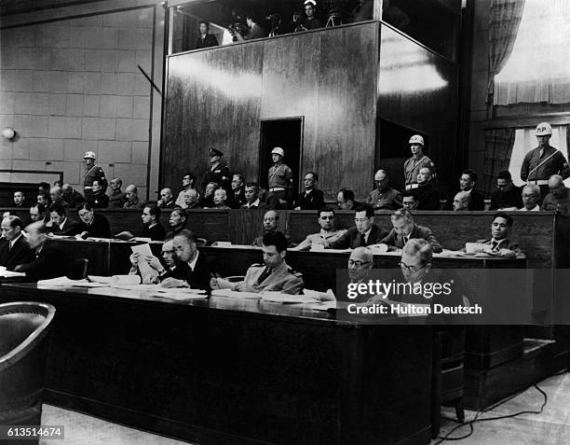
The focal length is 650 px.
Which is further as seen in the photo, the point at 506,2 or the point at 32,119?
the point at 32,119

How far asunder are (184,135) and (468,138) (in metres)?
4.43

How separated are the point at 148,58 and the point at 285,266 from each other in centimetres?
866

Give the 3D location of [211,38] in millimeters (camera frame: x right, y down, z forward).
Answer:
(-1189, -2985, 10578)

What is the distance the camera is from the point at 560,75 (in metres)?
9.06

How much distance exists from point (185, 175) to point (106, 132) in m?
3.79

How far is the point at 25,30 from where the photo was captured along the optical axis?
12289 mm

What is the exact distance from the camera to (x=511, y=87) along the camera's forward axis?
9.61m

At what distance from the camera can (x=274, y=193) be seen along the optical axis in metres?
8.50

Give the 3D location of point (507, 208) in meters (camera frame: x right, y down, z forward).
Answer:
(2.21, -0.14, 6.48)

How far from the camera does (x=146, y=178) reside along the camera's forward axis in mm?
11914

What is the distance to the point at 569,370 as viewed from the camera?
17.3 feet

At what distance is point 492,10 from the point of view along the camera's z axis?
973cm

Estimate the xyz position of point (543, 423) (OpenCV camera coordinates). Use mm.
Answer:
(1468, 1137, 3693)

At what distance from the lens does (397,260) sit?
14.6 feet

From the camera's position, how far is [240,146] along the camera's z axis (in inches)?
379

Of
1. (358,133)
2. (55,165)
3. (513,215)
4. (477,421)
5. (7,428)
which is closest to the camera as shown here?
(7,428)

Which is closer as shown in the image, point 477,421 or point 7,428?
point 7,428

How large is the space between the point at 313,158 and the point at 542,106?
344cm

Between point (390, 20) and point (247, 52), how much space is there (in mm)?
2136

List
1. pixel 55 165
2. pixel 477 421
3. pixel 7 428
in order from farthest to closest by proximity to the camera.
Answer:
pixel 55 165 > pixel 477 421 > pixel 7 428

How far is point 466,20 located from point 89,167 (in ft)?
21.2

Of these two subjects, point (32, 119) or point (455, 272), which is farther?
point (32, 119)
